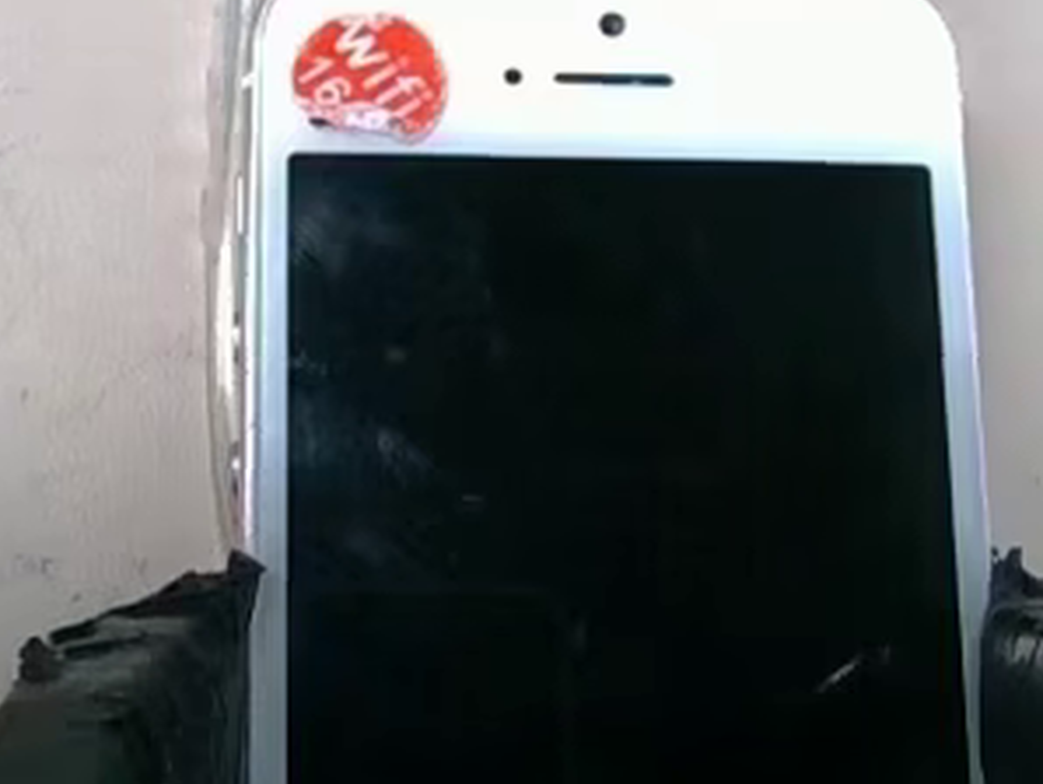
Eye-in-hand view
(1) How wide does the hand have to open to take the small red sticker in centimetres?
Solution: 1.2
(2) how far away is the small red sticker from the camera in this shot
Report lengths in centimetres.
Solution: 10.6
